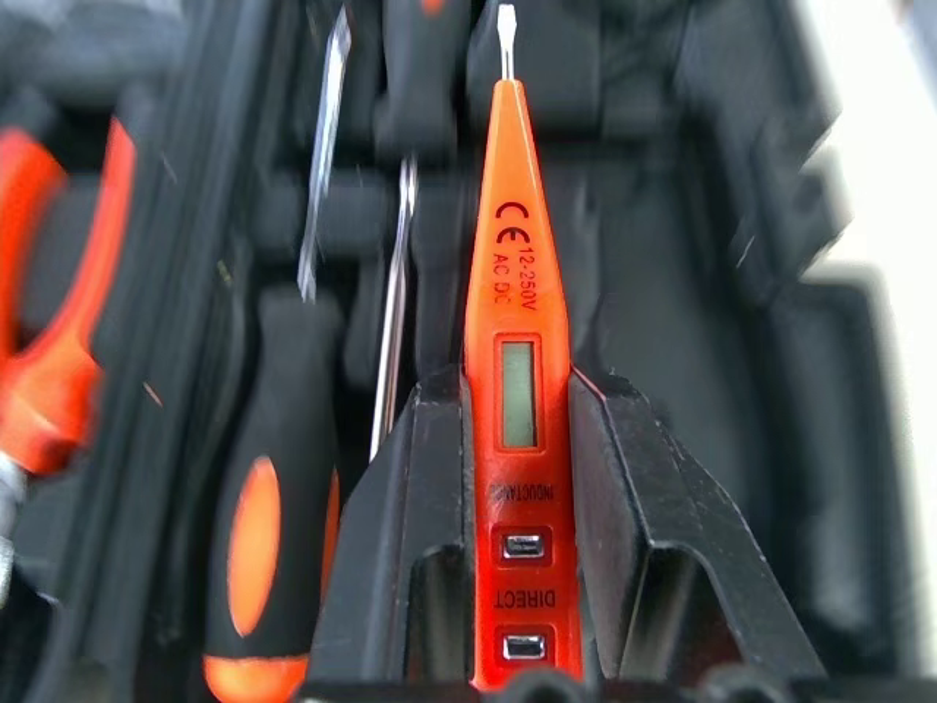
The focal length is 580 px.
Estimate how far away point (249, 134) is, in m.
0.147
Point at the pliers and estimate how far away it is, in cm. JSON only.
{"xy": [57, 366], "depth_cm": 12.7}
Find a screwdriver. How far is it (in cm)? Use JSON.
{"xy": [264, 542], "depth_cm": 11.2}
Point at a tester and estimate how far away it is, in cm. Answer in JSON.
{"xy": [513, 384], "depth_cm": 9.2}
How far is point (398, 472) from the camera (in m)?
0.067
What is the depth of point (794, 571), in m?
0.109
